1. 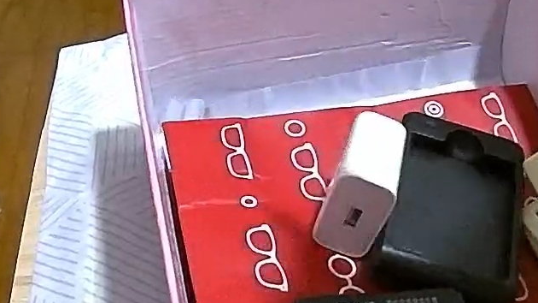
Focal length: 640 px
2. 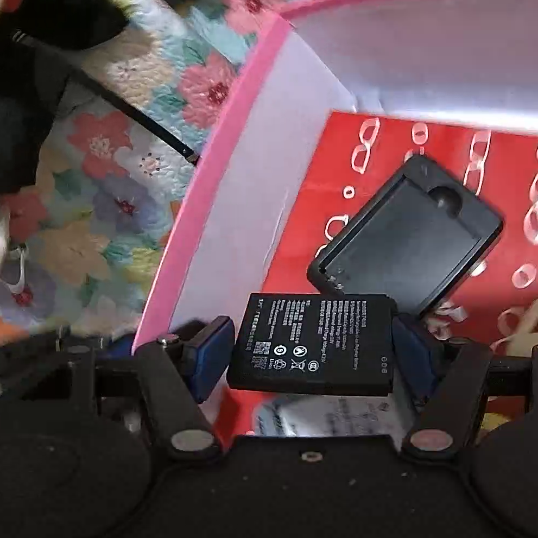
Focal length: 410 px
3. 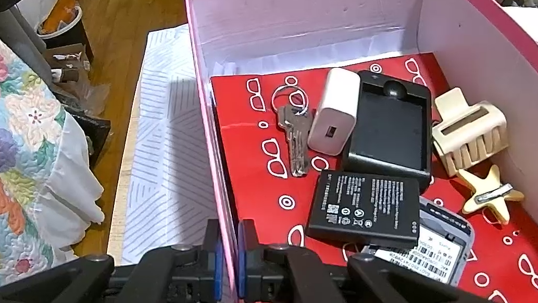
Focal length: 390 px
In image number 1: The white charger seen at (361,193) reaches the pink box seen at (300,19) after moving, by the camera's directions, 0.4 inches to the left, 3.3 inches up and 2.3 inches forward.
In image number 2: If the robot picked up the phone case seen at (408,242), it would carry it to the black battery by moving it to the left in the frame.
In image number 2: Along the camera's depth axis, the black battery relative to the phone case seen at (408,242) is closer.
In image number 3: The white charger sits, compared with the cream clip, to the left in the photo.
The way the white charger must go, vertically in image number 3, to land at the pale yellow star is down.
